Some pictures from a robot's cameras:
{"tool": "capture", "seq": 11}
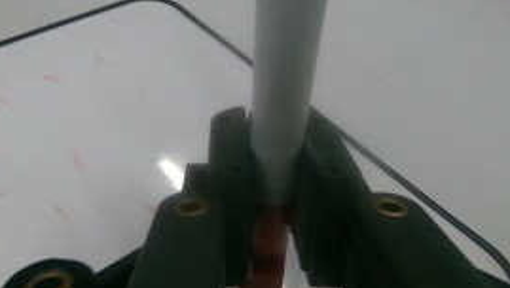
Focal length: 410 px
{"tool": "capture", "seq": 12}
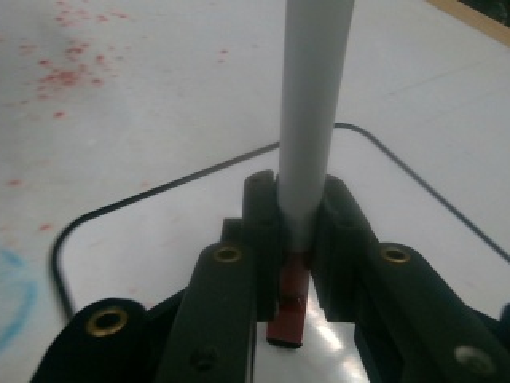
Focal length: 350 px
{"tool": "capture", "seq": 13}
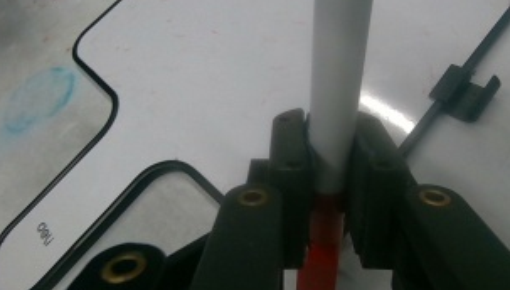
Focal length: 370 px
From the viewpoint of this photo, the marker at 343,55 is 7.1 centimetres away.
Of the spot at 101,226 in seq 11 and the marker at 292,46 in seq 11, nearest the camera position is the marker at 292,46 in seq 11.
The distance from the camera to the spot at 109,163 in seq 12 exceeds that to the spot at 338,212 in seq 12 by 7.8 centimetres.
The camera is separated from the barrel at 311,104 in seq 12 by 7.0 centimetres.
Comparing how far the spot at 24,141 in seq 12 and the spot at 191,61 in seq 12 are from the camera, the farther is the spot at 191,61 in seq 12.
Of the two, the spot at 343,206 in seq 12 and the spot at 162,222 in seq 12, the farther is the spot at 162,222 in seq 12.
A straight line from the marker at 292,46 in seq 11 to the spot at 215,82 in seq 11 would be 10.4 centimetres long.
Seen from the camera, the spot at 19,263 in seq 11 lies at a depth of 11.2 centimetres.
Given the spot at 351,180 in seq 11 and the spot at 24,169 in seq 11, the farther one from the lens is the spot at 24,169 in seq 11.
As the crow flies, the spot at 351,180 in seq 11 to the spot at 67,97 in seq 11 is 12.1 centimetres.
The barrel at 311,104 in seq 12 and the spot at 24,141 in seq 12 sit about 15.1 centimetres from each other.
